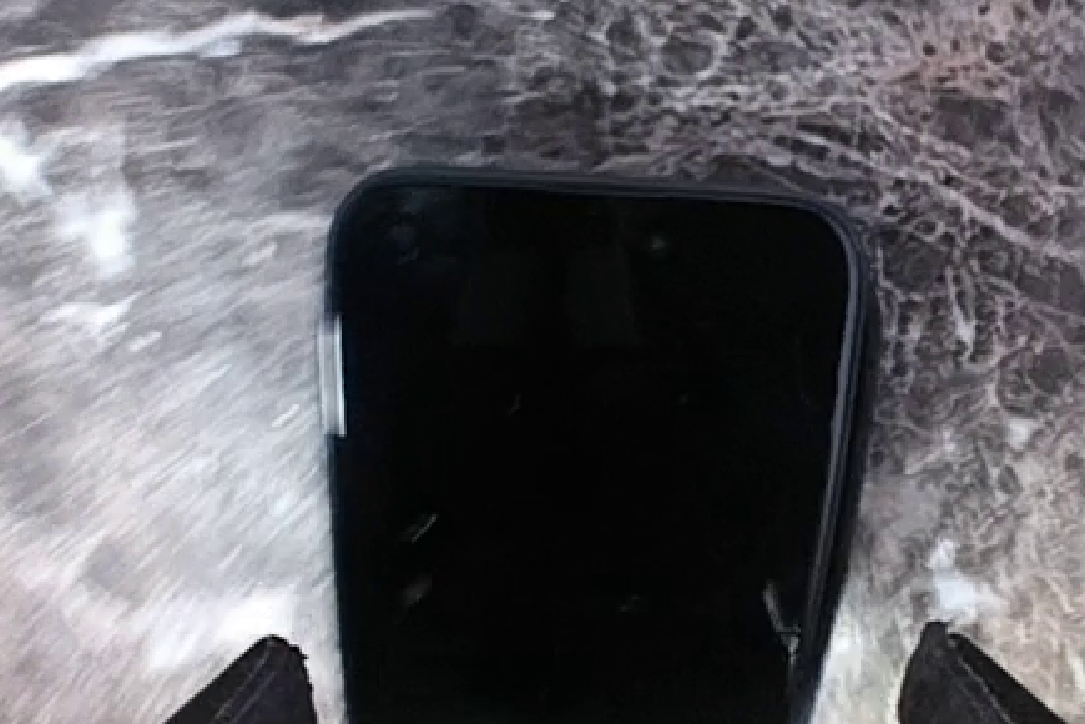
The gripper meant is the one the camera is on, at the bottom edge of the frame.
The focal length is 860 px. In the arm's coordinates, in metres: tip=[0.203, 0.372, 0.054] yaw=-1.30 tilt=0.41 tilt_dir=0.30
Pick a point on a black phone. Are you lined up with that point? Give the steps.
Black phone: pixel (594, 385)
Going straight down, the gripper lands at: (613, 599)
Error right in the picture: about -0.002 m
Error up in the picture: about 0.034 m
Picture right, in the arm's axes = (cos(yaw), sin(yaw)) = (cos(-1.30), sin(-1.30)) = (0.267, -0.964)
Picture up, in the arm's axes = (-sin(yaw), cos(yaw)) = (0.964, 0.267)
Move = error right * picture right + error up * picture up = -0.002 * (0.267, -0.964) + 0.034 * (0.964, 0.267) = (0.032, 0.011) m
Target = tip + move = (0.203, 0.372) + (0.032, 0.011) = (0.235, 0.383) m
Distance to move = sqrt(0.032^2 + 0.011^2) = 0.034 m
Lined up (within 0.02 m)? 0.034 >= 0.02, so no
